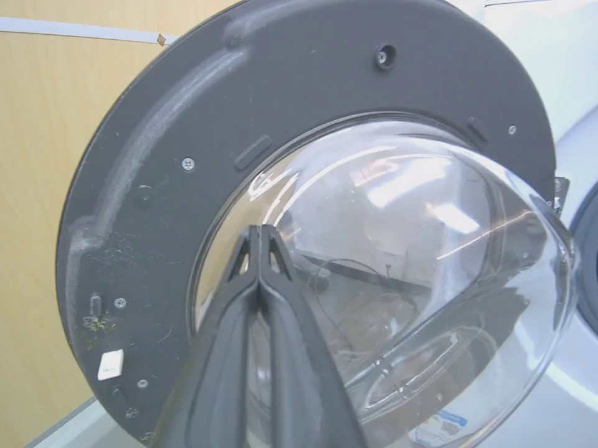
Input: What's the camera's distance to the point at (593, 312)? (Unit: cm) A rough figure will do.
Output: 40 centimeters.
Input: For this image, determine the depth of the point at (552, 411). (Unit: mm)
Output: 444 millimeters.
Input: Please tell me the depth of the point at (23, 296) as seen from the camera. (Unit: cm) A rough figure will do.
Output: 45 centimeters.
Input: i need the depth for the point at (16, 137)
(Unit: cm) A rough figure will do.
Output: 38 centimeters.
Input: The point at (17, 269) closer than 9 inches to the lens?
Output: No.
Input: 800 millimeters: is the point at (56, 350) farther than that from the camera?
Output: No.
